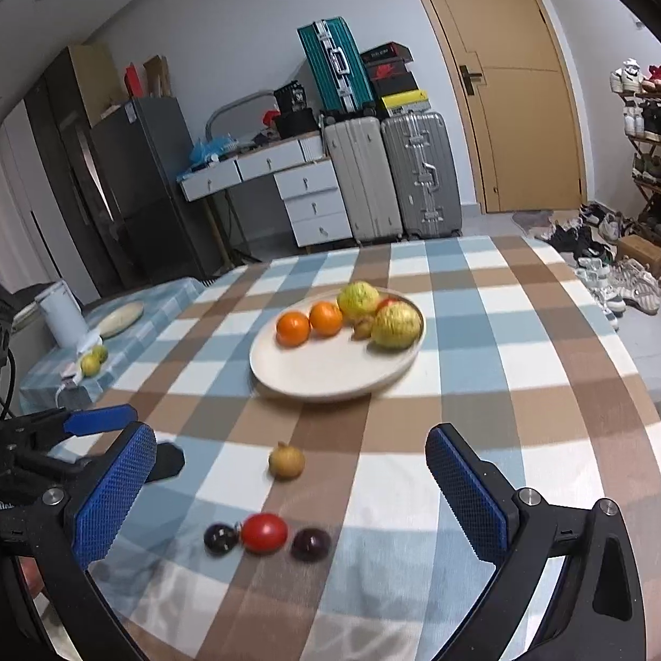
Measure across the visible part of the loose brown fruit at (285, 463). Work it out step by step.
Real size ~ 3.0 cm
Opposite edges: (268, 455), (302, 472)
Apparent size = sqrt((302 - 268)**2 + (472 - 455)**2) = 38 px
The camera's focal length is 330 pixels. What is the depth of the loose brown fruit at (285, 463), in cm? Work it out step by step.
Depth = focal length * real size / apparent size = 330 * 3.0 / 38 = 26.1 cm
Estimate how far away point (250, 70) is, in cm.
180.5
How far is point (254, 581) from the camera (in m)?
0.18
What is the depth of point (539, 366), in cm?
25.3
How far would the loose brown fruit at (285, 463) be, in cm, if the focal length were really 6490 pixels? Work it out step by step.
Depth = focal length * real size / apparent size = 6490 * 3.0 / 38 = 512.4 cm
